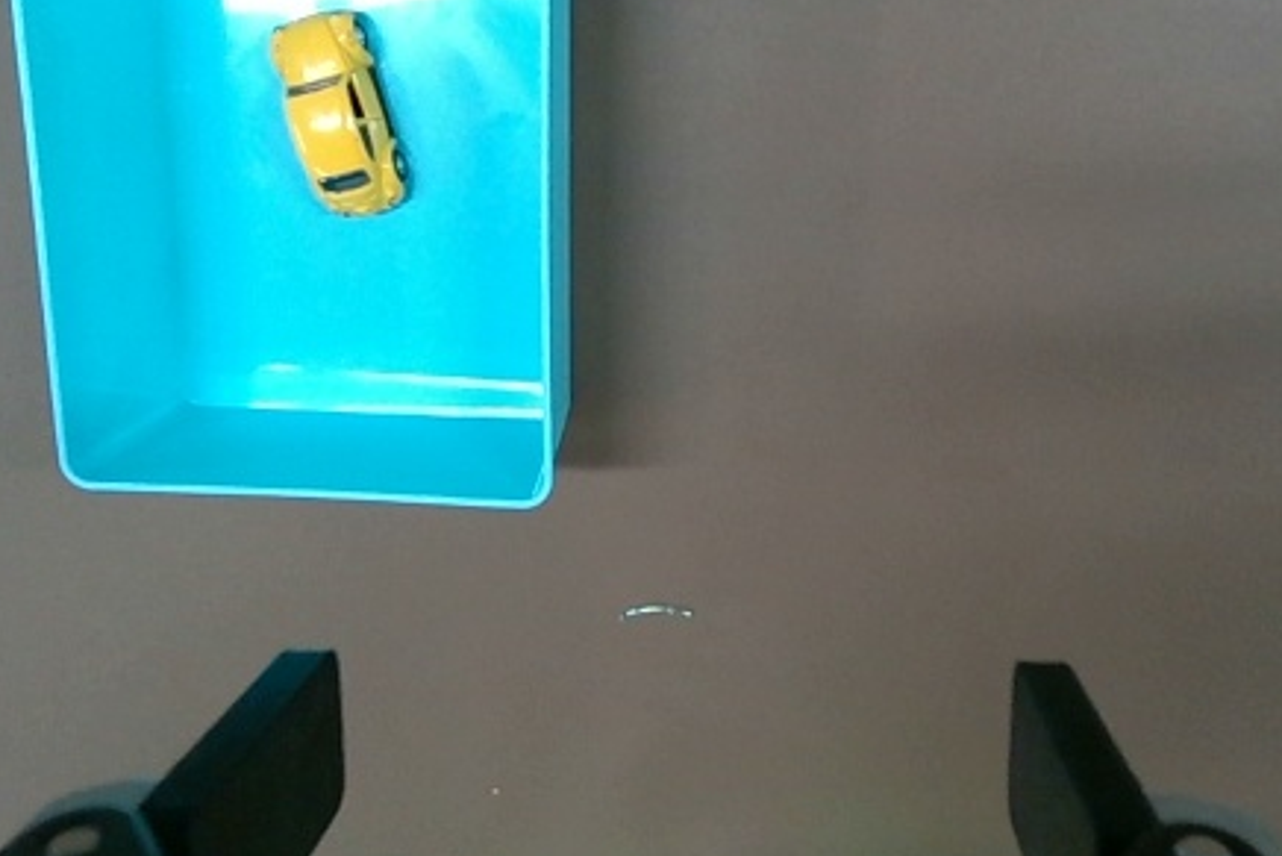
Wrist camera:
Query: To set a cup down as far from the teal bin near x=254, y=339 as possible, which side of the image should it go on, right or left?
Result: Right.
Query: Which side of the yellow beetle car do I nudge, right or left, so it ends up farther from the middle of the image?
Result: Right.
